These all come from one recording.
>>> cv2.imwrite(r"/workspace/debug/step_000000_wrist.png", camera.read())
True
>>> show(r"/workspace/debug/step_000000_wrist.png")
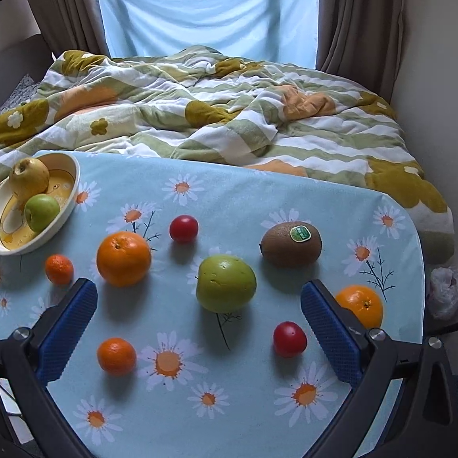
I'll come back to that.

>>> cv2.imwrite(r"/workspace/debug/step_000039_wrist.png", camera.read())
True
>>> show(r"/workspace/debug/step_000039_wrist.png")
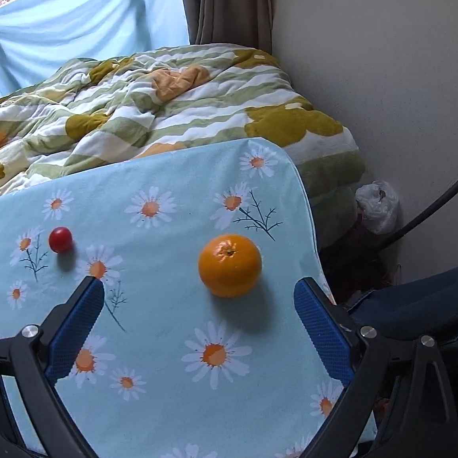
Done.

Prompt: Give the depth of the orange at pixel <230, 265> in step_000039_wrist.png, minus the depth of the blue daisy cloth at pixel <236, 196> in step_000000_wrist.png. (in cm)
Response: -11 centimeters

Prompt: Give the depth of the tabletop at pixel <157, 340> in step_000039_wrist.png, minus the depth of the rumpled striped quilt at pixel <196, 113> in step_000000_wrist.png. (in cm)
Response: -48 centimeters

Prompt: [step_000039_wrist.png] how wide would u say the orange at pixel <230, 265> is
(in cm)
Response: 6 centimeters

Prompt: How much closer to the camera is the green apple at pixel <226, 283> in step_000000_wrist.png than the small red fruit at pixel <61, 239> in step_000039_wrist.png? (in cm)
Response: 6 centimeters

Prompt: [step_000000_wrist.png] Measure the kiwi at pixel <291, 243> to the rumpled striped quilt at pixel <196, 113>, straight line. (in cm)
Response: 58 centimeters

